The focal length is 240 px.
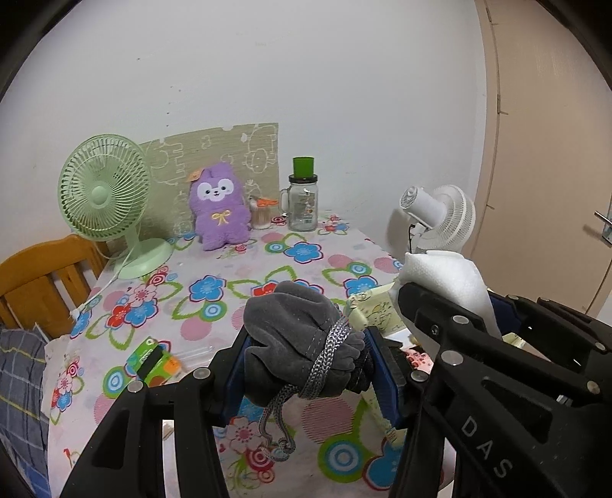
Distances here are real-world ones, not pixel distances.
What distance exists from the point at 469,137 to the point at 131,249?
140.0cm

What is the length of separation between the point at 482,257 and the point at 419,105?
85.0 centimetres

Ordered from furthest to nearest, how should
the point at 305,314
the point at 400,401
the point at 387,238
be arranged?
1. the point at 387,238
2. the point at 305,314
3. the point at 400,401

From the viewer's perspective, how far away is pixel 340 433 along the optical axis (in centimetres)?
20.0

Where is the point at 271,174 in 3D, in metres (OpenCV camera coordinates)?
(-0.106, -0.264, 0.629)

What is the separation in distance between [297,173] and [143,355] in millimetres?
485

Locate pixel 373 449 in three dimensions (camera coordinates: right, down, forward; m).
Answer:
(0.066, 0.185, 0.180)

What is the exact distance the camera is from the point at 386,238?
92.9cm

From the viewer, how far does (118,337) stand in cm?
28.5

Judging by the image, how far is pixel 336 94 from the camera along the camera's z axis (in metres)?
0.562

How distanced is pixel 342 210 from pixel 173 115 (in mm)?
610

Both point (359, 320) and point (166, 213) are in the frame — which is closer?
point (359, 320)

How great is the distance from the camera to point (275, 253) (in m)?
0.508

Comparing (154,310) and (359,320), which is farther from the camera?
(154,310)

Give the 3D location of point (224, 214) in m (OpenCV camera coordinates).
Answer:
(-0.193, -0.122, 0.508)

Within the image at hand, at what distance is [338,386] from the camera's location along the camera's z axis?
89 millimetres

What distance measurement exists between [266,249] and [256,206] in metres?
0.131

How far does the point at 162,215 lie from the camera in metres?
0.555

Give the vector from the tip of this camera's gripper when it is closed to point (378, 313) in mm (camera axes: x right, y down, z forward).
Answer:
(81, 18, 130)

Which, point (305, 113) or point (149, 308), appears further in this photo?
point (305, 113)

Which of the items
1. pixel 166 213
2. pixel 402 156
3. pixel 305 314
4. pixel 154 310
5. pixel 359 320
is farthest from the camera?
pixel 402 156

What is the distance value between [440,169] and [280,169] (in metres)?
0.714

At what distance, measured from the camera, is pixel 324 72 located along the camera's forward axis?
51.1cm

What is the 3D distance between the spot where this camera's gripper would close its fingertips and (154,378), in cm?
21.5

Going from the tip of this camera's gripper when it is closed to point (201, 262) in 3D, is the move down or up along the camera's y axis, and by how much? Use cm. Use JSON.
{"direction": "up", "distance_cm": 4.6}

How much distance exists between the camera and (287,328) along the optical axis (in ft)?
0.308

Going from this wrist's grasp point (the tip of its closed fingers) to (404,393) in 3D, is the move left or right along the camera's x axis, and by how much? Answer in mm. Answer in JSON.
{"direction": "right", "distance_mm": 32}
